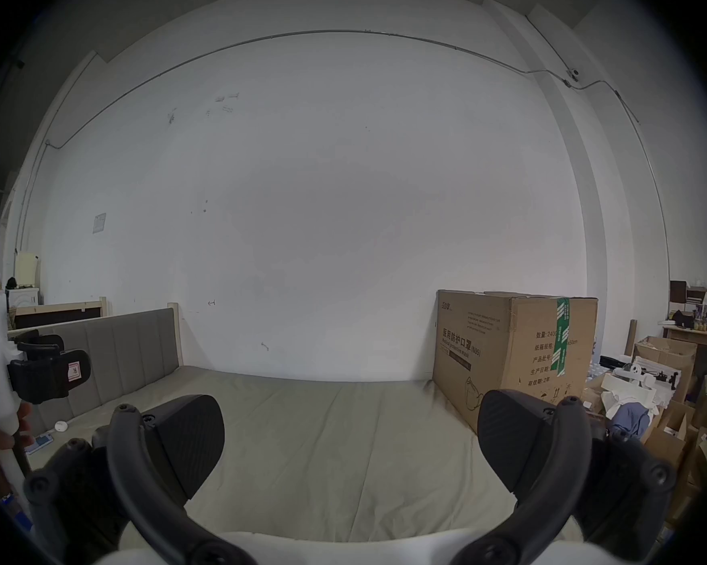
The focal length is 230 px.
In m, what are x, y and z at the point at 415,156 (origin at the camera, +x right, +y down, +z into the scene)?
(0.358, -0.727, 1.159)

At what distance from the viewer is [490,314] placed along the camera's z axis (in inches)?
26.46

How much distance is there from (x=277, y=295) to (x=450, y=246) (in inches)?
37.94

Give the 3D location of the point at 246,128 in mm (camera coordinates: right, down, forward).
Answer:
(-679, -994, 1143)

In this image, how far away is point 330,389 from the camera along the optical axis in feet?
3.357

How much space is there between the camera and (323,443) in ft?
1.985

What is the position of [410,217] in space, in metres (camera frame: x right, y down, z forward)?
(0.301, -0.346, 1.160)

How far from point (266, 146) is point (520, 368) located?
1.609 m

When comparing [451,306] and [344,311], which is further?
[344,311]

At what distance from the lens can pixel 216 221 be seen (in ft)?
3.725

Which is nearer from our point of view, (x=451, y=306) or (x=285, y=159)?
(x=451, y=306)

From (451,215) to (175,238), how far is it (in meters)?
1.653

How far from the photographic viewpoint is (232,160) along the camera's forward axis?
1139 mm

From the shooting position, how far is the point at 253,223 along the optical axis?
1.143 m

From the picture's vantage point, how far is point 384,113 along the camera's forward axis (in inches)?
45.57

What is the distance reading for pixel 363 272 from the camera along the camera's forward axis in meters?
1.157

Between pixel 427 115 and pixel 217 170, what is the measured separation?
1.356 meters

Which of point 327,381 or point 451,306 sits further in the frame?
point 327,381

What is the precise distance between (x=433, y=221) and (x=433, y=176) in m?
0.269

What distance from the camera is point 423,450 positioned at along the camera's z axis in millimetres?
566

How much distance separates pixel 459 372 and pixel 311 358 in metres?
0.731
